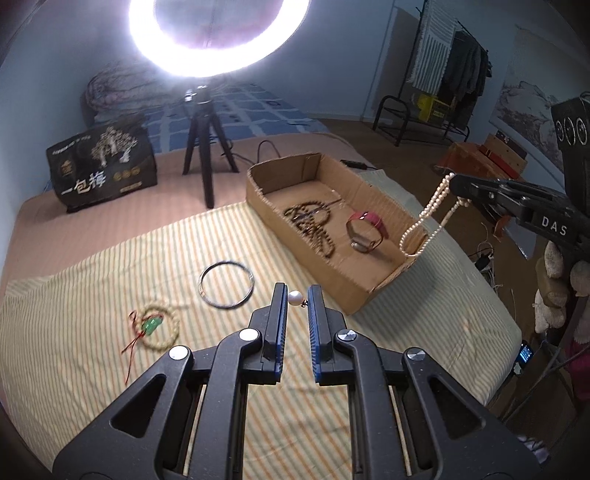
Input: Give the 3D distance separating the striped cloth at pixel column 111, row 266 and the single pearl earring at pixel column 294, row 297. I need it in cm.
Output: 29.5
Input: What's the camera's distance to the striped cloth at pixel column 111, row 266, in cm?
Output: 24.7
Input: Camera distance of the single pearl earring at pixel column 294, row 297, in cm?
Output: 12.2
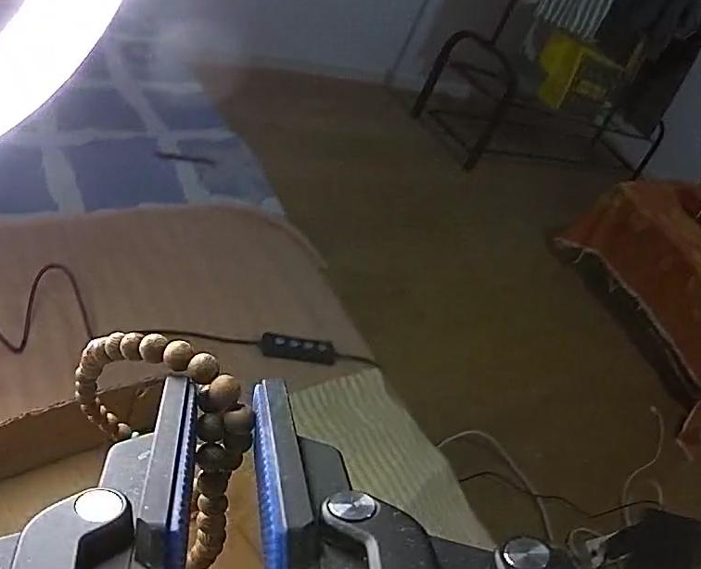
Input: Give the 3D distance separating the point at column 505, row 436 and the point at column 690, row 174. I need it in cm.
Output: 237.2
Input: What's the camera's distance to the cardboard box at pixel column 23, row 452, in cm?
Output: 30.2
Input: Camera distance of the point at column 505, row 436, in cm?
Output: 104.5
